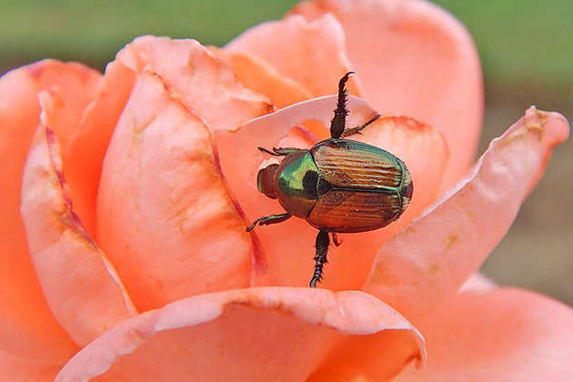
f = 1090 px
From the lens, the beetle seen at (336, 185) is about 4 inches away.
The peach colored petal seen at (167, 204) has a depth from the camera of 3 inches.
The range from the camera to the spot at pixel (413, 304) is 3 inches.
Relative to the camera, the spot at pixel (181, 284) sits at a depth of 3 inches.
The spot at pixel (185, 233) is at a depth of 3 inches.
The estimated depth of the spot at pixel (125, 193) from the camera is 3 inches.
